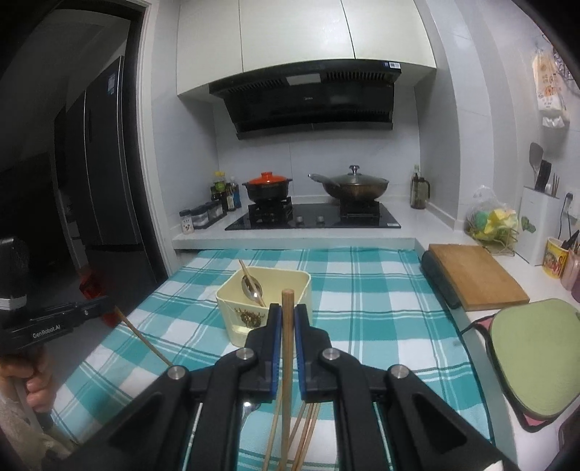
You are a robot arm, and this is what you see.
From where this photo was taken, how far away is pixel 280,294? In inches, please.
Approximately 18.9 inches
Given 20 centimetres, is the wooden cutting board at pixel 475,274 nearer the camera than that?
Nope
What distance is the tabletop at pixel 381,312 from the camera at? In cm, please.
Approximately 46.7 centimetres
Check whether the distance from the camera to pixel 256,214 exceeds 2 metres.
Nope
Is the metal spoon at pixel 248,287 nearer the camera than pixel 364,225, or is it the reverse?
The metal spoon at pixel 248,287
